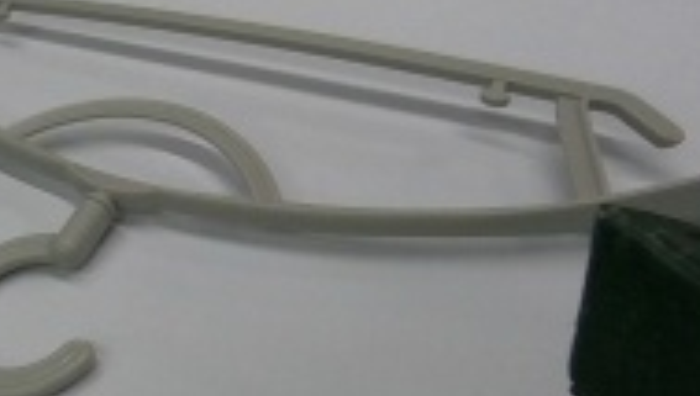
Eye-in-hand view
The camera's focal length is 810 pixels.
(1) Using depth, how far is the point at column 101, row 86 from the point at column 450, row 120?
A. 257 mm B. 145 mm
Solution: B
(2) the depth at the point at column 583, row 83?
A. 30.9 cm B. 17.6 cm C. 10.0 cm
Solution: A
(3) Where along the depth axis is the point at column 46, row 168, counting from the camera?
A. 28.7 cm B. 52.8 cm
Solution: A
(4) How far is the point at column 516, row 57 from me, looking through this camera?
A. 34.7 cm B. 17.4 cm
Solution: A
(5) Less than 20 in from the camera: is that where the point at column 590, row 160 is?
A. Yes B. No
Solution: A
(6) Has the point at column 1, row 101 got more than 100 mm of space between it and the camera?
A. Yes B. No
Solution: A
